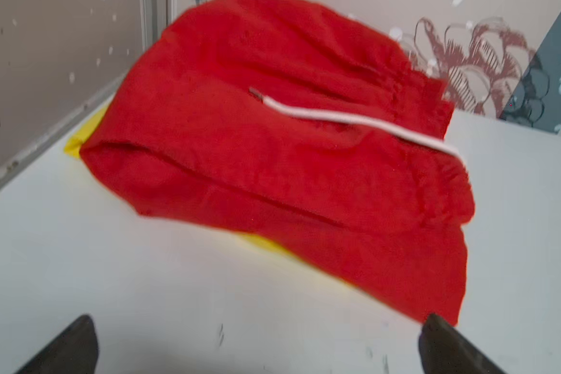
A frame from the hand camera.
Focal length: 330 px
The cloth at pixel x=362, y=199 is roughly 25.3 centimeters across.
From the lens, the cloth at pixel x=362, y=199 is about 20.8 centimeters away.
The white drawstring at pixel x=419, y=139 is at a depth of 23.6 centimeters.
